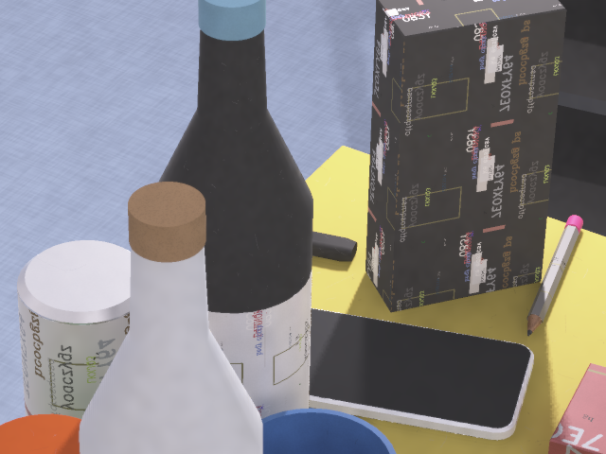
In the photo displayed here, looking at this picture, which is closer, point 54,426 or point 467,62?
point 54,426

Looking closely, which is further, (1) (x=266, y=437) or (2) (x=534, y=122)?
(2) (x=534, y=122)

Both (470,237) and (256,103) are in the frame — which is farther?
(470,237)

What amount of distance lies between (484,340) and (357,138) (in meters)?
1.470

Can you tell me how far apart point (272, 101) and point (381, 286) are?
1.494m

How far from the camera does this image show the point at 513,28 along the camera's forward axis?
128.8 cm

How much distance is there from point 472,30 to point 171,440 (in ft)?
1.266

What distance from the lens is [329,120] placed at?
2832 millimetres

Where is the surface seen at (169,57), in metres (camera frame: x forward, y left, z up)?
(2.937, 0.161, 0.204)

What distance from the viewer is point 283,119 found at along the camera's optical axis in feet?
9.293

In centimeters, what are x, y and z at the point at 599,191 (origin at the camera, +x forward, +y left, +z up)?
(243.9, -29.6, 3.5)

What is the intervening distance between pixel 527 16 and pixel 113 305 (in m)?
0.279

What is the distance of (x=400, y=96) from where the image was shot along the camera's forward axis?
4.231 ft

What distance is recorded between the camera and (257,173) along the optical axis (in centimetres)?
110.4

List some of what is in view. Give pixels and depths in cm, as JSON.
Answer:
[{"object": "box", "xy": [461, 146], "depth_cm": 132.2}]

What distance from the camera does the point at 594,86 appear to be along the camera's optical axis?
2317mm

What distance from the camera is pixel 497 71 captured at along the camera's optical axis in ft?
4.266

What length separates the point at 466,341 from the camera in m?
1.342
